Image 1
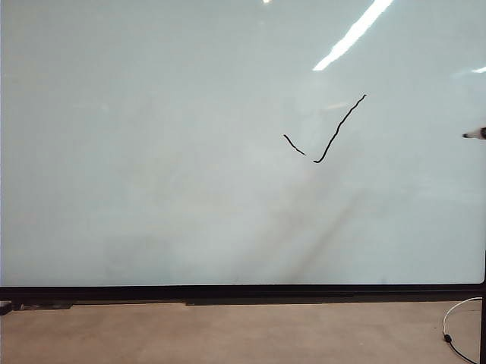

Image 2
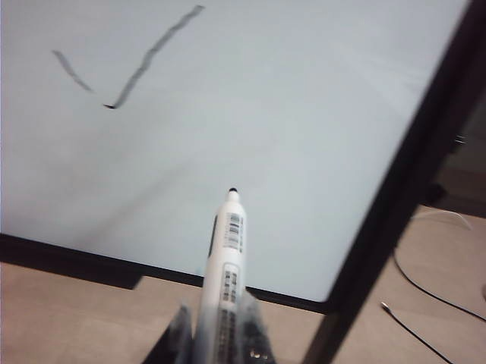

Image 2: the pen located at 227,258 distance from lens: 11.7 centimeters
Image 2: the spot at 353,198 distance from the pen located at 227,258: 23.6 centimeters
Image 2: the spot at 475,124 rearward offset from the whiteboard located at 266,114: 164.5 centimeters
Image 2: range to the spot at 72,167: 34.3 centimeters
